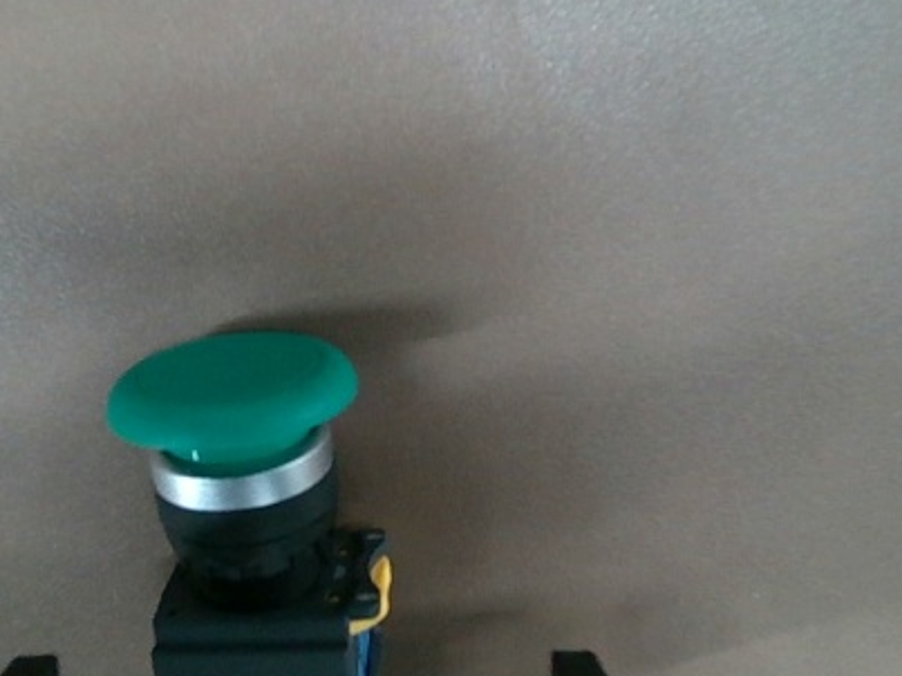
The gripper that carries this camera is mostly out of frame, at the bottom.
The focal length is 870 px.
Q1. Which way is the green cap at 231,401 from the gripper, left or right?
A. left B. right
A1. A.

